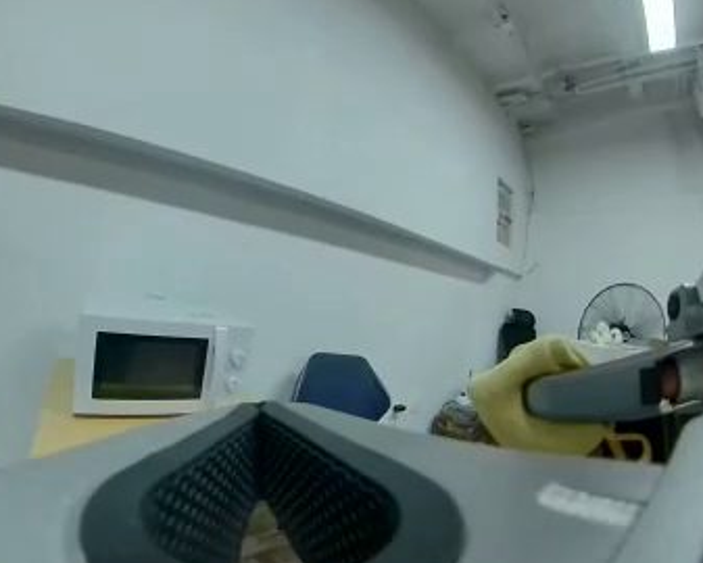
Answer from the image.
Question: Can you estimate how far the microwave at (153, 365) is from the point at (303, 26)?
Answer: 59.5in

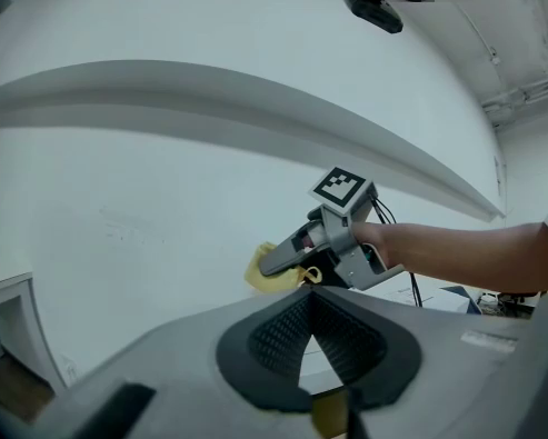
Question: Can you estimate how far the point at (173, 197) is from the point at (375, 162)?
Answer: 31.9in

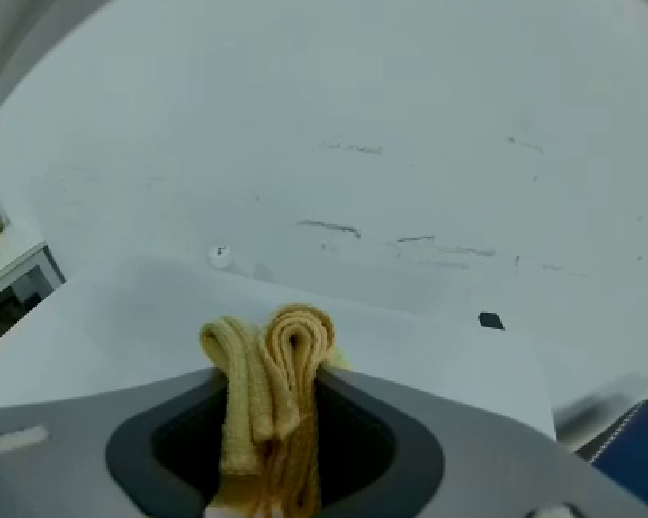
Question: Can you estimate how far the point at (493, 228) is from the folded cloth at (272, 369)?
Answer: 11.2in

